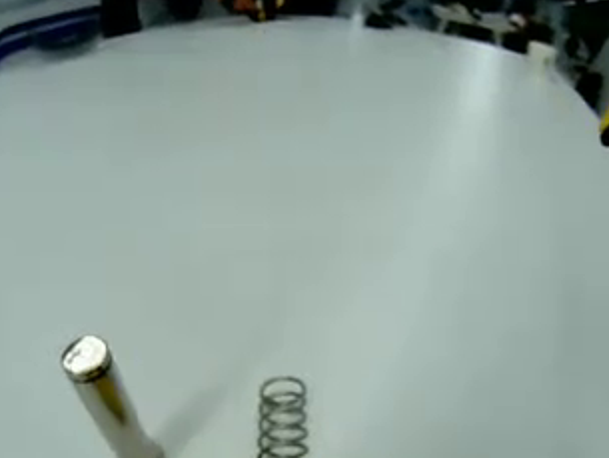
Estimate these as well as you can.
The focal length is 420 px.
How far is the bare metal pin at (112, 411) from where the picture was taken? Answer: 0.085 m.
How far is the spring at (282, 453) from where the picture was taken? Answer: 0.121 m.
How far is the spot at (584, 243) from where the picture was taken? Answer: 0.242 m.
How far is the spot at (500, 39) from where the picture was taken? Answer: 4.398 m.
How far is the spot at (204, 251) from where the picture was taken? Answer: 0.208 m.
